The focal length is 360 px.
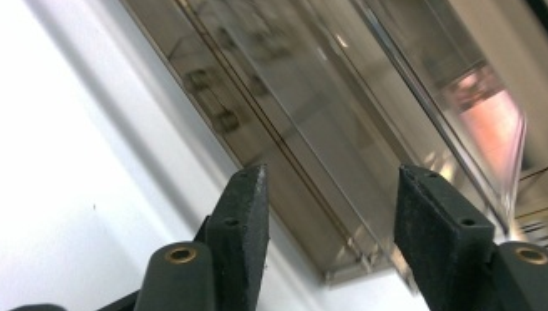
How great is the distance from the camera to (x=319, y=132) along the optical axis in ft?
0.528

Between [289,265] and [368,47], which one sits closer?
[368,47]

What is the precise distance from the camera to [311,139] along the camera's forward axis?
6.50 inches

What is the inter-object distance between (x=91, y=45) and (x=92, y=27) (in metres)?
0.012

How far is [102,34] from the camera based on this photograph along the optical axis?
189mm

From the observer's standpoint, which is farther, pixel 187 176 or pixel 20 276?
pixel 187 176

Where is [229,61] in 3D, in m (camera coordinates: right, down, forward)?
(-0.020, -0.044, 0.174)

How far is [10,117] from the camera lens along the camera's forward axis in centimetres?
14.9

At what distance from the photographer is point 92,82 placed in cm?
17.5

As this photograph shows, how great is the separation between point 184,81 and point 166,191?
0.061 metres

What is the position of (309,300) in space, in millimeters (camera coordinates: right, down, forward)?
(19, 78, 191)

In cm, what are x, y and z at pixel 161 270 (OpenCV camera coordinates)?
(-2.0, 2.0, 6.5)

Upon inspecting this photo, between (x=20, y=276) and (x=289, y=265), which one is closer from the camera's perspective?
(x=20, y=276)

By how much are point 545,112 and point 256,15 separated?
134.9 centimetres

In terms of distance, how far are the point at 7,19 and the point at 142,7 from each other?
0.188 ft

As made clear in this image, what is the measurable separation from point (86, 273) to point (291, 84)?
110mm

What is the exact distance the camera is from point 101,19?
0.631 feet

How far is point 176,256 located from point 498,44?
55.34 inches

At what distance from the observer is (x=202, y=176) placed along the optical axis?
187 millimetres

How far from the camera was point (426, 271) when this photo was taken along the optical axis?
0.263 feet

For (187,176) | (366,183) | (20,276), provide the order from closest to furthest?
(20,276)
(366,183)
(187,176)

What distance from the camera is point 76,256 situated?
0.459ft

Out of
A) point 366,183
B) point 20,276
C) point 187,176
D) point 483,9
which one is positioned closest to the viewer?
point 20,276
